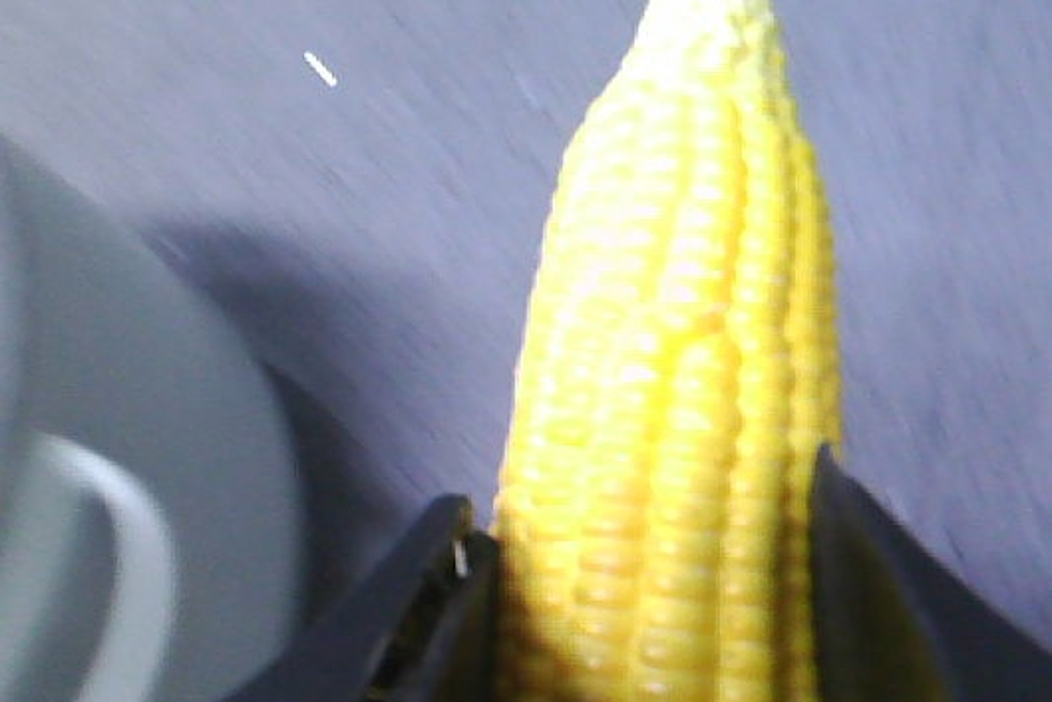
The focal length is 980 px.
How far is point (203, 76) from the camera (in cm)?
42.9
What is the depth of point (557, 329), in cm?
12.1
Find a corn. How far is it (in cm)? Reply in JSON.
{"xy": [681, 392], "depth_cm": 11.3}
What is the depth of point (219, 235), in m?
0.380
